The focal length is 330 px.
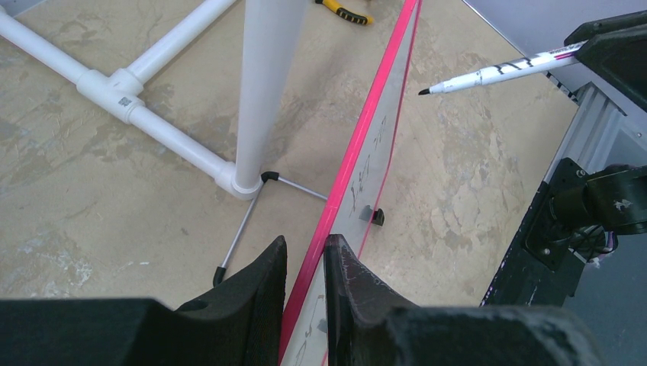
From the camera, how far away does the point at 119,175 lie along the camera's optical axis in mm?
381

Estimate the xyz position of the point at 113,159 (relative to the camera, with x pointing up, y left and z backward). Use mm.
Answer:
(31, 255, -384)

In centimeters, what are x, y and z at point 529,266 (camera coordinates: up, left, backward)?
(-12.3, -30.7, -49.6)

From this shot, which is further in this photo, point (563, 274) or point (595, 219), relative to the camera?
point (563, 274)

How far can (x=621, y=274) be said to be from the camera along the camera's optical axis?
537mm

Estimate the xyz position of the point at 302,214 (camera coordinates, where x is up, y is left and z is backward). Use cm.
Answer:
(-3.8, 3.4, -42.7)

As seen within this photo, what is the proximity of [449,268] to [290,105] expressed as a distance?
1.060 feet

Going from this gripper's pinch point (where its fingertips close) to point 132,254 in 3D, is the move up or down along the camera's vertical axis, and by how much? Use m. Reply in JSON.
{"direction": "down", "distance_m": 0.052}

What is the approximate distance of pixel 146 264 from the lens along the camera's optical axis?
36.5 centimetres

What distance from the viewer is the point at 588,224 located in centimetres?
48.6

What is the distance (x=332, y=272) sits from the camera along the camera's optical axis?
0.344ft

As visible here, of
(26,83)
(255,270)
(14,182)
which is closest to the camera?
(255,270)

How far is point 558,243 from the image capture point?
51.2 centimetres

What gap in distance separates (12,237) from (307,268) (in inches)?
14.97

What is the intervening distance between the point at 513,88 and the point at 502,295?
1.210ft

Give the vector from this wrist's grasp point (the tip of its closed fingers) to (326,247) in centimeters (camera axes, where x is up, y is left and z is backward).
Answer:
(-0.1, -0.7, 1.5)

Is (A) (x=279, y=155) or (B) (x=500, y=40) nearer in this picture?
(A) (x=279, y=155)

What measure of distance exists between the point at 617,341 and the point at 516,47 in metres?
0.53

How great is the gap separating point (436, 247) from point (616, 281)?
33.2 cm

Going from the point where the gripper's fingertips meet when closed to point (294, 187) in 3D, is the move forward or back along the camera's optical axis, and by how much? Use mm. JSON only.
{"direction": "forward", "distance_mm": 285}

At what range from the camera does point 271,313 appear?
0.10 meters

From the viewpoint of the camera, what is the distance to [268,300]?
0.316 ft

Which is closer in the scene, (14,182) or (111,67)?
(14,182)

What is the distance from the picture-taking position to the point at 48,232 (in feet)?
1.14

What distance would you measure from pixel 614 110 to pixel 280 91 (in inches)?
29.48

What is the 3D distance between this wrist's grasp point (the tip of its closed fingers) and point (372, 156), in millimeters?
78

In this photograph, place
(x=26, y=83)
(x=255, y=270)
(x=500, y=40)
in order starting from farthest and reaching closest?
(x=500, y=40)
(x=26, y=83)
(x=255, y=270)
